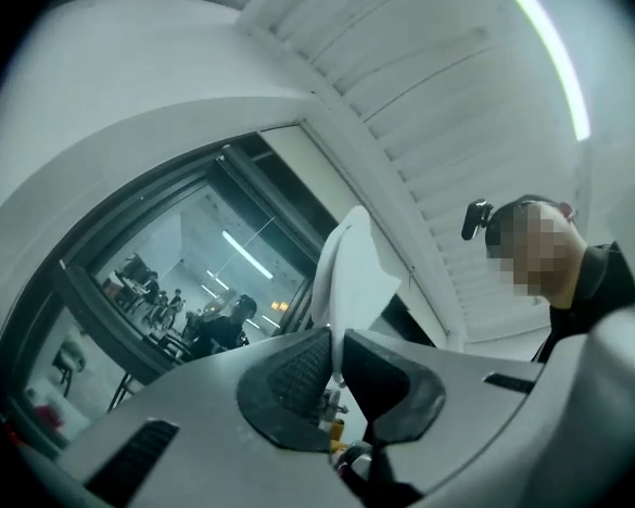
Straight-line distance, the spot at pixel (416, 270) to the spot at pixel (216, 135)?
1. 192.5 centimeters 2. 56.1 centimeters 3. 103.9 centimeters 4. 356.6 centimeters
1
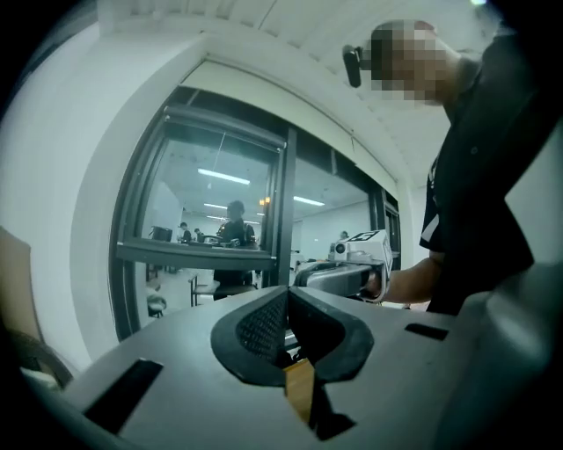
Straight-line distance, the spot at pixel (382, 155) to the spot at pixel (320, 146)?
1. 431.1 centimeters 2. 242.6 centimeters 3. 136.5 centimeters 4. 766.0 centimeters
3
